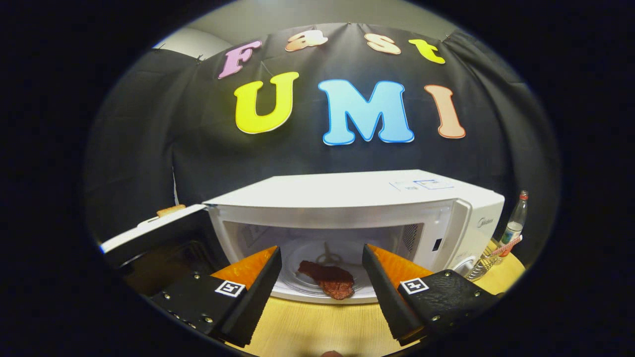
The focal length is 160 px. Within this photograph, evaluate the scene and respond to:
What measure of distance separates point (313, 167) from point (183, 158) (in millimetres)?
667

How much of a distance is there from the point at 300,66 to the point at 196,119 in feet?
1.886

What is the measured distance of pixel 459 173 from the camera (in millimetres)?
478

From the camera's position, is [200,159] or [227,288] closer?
[227,288]

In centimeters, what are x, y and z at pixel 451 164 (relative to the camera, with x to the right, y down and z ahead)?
(50.6, -9.2, 48.2)

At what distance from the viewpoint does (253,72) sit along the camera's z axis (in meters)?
0.536

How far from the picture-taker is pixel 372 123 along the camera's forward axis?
51.8 cm

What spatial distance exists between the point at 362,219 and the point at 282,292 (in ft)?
0.705

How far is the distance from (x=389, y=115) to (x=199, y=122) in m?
0.844

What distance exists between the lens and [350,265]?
0.282m

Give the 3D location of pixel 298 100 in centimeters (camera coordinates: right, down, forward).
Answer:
(-9.0, -36.9, 53.7)

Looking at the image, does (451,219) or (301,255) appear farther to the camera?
(301,255)

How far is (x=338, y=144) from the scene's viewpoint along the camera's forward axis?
0.549m

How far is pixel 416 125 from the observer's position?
1.606 ft

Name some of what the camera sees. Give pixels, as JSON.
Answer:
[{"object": "white microwave", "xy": [347, 198]}, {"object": "wire rack", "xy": [483, 265]}, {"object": "wooden table", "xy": [317, 327]}, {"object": "glass turntable plate", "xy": [307, 282]}, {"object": "clear bottle", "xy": [515, 223]}]

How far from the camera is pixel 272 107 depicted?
0.554m

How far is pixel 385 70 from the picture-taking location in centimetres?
46.5
